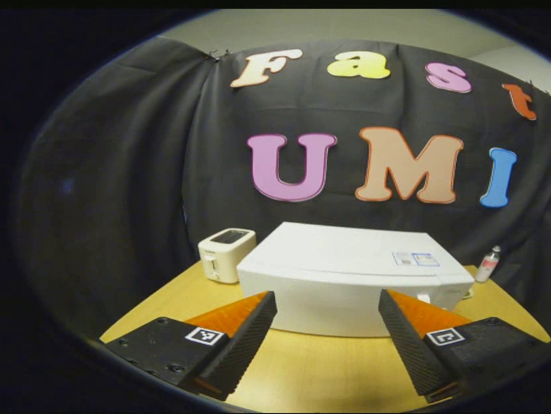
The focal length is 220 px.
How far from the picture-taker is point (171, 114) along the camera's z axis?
2.285 feet

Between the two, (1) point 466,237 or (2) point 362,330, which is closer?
(2) point 362,330

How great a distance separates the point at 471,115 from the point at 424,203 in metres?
0.394

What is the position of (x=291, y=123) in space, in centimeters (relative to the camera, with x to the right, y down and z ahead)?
(4.1, -31.7, 66.0)

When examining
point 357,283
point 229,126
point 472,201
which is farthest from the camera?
point 229,126

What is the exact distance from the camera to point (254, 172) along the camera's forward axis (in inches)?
28.29

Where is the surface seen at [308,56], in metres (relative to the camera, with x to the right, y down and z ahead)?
(0.073, -0.656, 0.609)

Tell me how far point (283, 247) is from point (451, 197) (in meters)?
0.575

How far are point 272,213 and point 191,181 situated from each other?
372 mm

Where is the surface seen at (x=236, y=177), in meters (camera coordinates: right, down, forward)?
(-0.143, -0.121, 0.753)

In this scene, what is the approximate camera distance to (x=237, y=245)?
617mm

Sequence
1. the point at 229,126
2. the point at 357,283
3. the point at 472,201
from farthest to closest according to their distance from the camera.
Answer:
the point at 229,126 > the point at 472,201 > the point at 357,283

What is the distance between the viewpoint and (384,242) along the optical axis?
434 mm

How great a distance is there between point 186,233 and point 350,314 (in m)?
0.761

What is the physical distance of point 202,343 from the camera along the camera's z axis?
0.071 metres

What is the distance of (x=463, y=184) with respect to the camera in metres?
0.476

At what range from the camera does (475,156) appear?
42.6cm

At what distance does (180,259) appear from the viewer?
85.0cm

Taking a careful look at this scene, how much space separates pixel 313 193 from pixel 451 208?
478 millimetres

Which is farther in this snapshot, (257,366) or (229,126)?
(229,126)

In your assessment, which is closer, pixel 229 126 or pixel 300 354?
pixel 300 354

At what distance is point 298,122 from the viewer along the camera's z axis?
652mm

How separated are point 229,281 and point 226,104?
72.4 cm
